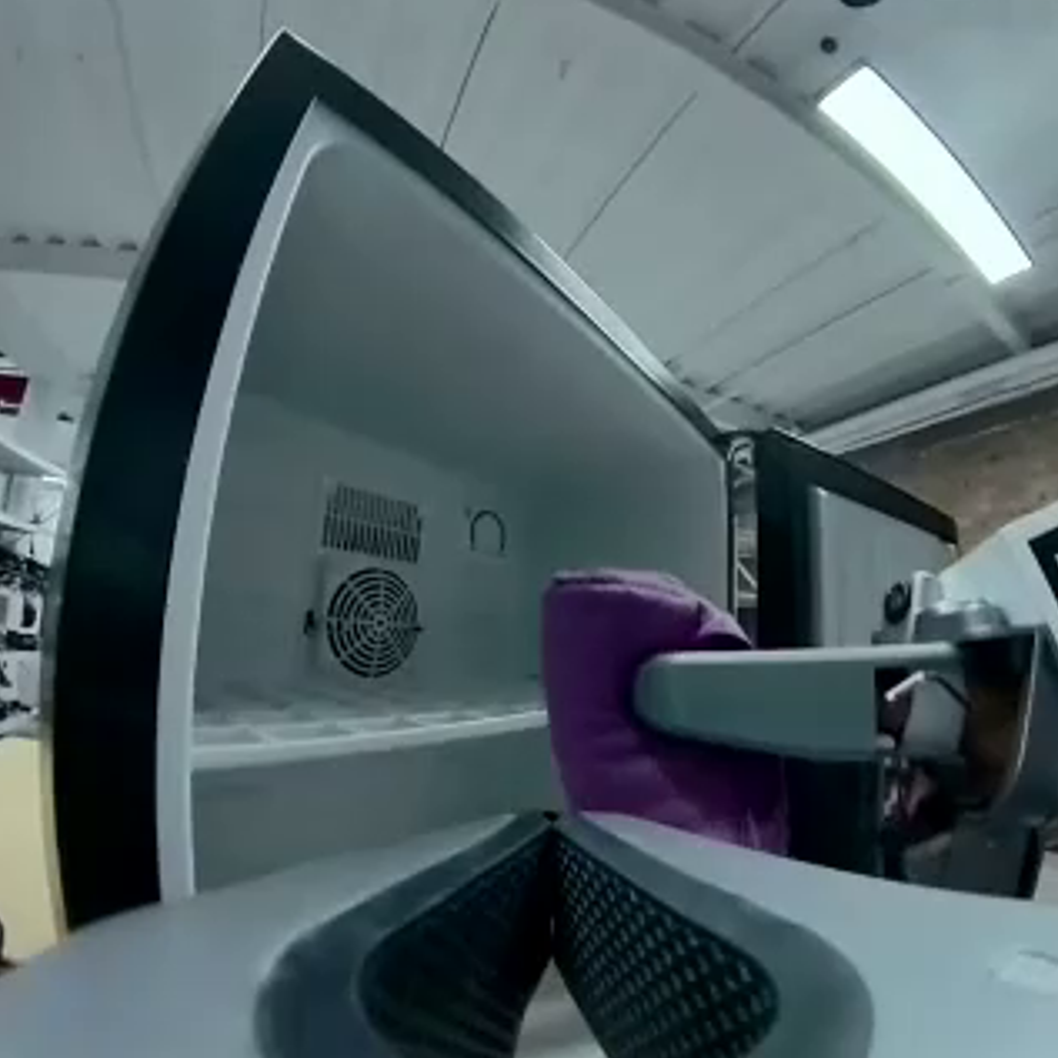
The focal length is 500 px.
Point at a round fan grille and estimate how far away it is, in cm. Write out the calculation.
Position in the image: (375, 632)
Edge pixels: (373, 569), (373, 675)
Size in the image = 675 − 569 = 106 px
Actual size ≈ 8.1 cm
Depth = focal length × actual size / size in the image = 500 × 8.1 / 106 = 38.2 cm
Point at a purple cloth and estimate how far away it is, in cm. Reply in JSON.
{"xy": [605, 619], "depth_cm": 17.0}
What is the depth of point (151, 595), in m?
0.091
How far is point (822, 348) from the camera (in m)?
2.689
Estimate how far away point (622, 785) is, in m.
0.150
